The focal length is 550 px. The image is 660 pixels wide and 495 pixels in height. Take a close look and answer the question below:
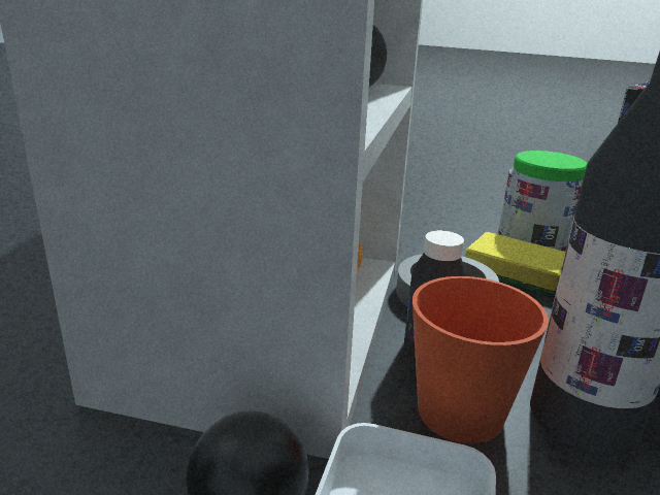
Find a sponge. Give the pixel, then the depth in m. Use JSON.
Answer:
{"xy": [519, 262], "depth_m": 0.577}

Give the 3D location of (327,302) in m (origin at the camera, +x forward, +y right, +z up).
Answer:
(0.311, -0.001, -0.031)

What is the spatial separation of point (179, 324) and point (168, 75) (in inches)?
5.91

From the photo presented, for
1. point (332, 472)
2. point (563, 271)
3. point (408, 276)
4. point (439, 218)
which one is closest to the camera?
point (332, 472)

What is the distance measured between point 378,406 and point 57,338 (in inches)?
11.00

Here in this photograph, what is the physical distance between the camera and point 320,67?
26.0 cm

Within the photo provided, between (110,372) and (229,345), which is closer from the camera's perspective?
(229,345)

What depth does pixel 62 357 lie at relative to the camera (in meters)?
0.446

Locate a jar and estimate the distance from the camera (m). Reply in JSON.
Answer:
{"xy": [541, 198], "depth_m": 0.614}

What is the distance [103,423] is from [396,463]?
202 millimetres

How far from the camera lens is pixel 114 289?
344 mm

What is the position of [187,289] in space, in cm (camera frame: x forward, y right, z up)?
(33.1, -8.6, -2.5)

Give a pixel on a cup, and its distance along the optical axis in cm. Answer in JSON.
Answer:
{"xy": [467, 369], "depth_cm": 34.0}

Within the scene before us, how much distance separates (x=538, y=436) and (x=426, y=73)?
2056 mm

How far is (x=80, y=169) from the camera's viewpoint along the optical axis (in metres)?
0.314

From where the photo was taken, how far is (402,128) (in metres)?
0.531

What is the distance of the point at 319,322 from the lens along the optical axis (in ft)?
1.042

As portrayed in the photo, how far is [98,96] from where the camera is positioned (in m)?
0.293

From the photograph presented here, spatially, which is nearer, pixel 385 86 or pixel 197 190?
pixel 197 190

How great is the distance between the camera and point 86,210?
32.5cm
